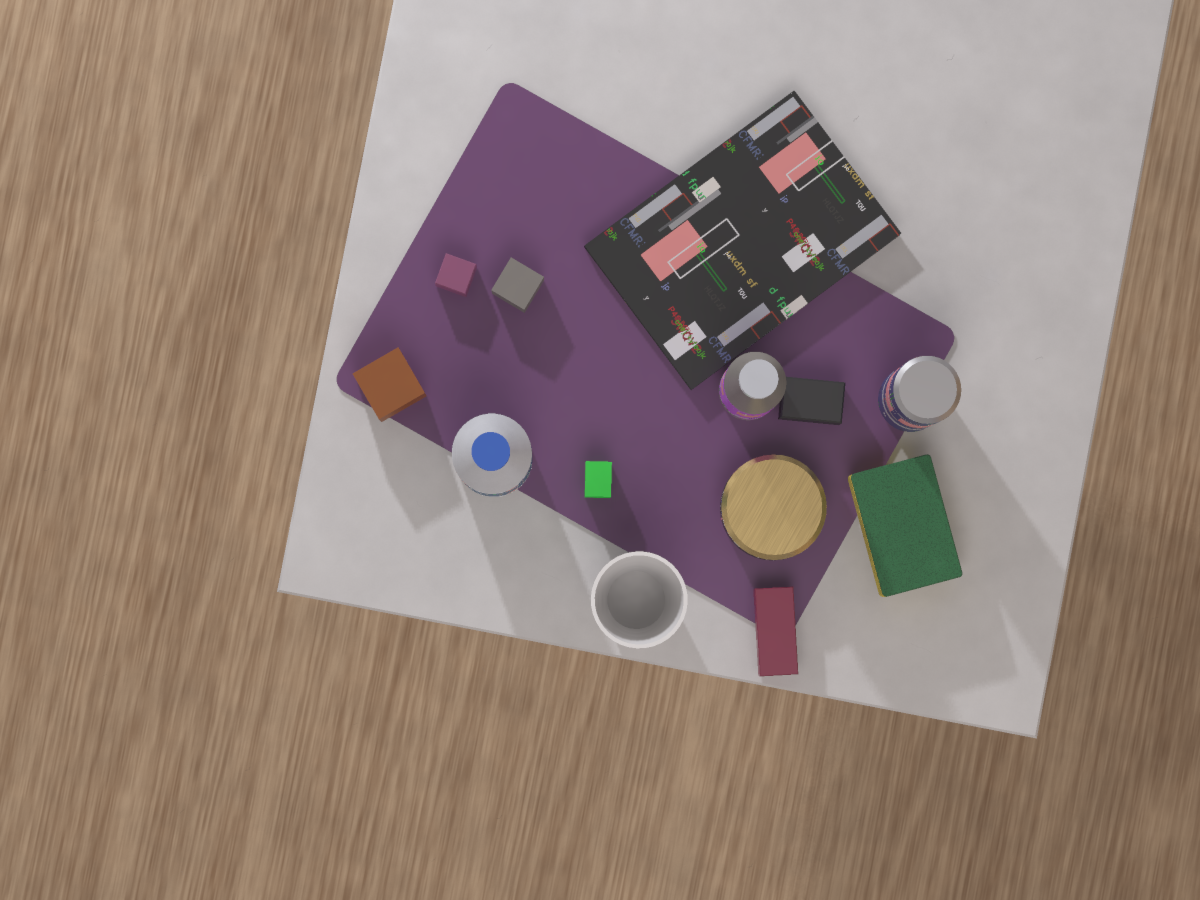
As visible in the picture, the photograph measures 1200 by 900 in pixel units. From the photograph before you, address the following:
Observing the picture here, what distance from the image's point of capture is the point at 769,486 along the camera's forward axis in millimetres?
2694

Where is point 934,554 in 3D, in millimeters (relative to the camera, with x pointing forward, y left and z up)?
(2693, -269, -84)

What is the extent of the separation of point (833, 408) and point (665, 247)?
190 millimetres

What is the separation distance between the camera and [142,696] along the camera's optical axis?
337.5 centimetres

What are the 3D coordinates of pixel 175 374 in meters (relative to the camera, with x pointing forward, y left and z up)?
(3.390, 0.430, 0.076)

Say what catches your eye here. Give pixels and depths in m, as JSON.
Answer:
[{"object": "box", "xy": [775, 631], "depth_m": 2.701}]

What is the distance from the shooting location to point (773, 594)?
2703mm

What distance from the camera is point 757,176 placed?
272.7 centimetres

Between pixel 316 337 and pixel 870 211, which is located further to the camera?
pixel 316 337

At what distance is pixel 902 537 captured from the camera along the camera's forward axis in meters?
2.693

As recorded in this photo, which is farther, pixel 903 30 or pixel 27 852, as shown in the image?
pixel 27 852

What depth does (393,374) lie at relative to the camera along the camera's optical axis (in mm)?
2687

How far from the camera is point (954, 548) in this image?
2693mm

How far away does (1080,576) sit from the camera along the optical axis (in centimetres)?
339.2

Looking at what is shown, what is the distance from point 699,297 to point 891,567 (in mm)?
269

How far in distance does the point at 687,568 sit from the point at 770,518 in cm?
8.4

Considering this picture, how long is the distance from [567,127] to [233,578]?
0.827m
